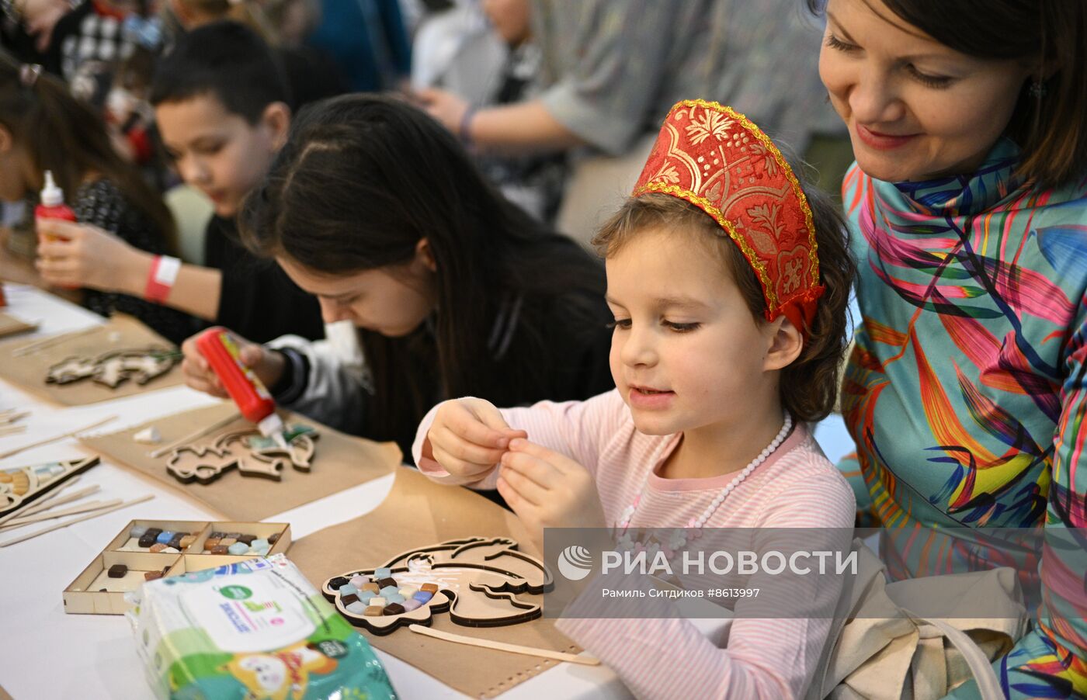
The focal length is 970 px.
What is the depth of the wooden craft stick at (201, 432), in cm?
146.7
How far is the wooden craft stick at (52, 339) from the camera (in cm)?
185.9
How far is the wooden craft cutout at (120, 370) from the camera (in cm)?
172.9
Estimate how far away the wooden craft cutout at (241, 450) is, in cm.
139.4
